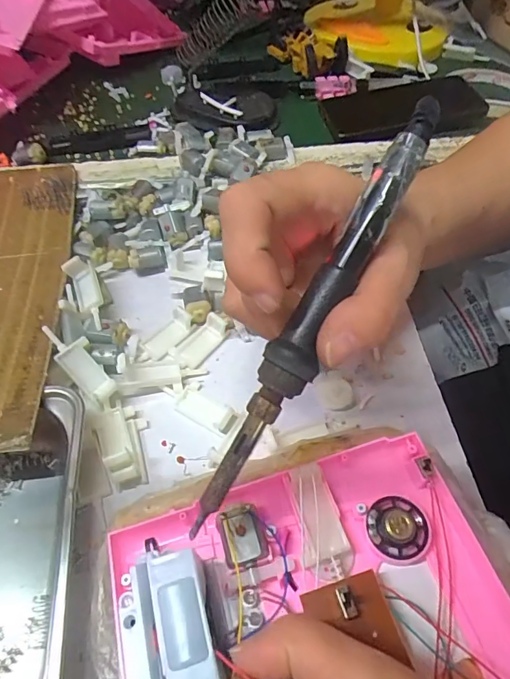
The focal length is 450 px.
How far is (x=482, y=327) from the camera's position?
2.736 ft

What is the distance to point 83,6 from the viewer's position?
1.654 feet

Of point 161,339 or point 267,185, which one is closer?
point 267,185

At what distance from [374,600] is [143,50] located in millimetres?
646

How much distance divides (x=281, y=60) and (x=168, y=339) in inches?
17.87

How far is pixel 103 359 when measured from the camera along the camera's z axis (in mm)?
301

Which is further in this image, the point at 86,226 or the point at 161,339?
the point at 86,226

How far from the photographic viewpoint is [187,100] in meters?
0.49

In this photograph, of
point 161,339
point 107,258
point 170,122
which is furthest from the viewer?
point 170,122

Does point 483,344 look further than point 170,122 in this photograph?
Yes

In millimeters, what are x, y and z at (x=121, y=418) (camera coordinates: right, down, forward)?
(-84, 50, 284)

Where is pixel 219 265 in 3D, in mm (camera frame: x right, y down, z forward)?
(-29, -61, 367)

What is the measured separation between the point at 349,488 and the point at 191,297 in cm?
17.9

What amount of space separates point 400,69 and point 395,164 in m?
0.47

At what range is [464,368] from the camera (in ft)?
3.10

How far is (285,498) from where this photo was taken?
228 mm

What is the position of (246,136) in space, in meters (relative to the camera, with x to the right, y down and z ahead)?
(-0.009, -0.210, 0.462)

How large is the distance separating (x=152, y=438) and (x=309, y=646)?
16.1cm

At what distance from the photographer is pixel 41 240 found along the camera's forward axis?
0.36 metres

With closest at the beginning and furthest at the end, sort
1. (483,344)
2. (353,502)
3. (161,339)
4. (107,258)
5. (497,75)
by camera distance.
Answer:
(353,502) < (161,339) < (107,258) < (497,75) < (483,344)

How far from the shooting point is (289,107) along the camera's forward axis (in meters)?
0.53

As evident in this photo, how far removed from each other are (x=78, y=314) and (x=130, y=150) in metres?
0.22

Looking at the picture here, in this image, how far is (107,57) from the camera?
1.759ft
